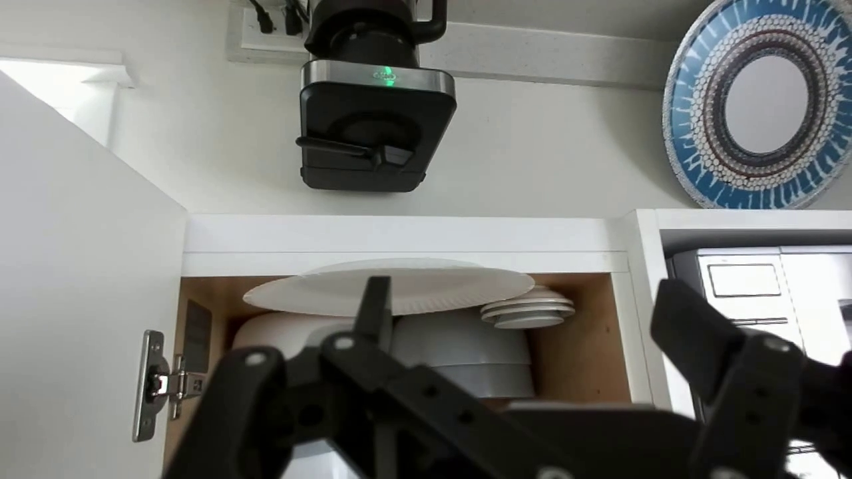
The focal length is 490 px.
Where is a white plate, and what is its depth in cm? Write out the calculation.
Position in the image: (436, 285)
Endpoints: (249, 291), (533, 283)
Apparent size = sqrt((533 - 249)**2 + (291 - 283)**2) = 284 px
Real size ~ 23.6 cm
Depth = focal length * real size / apparent size = 490 * 23.6 / 284 = 40.7 cm
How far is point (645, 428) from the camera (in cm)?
9.1
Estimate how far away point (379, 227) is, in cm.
40.2
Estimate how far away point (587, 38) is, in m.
0.930
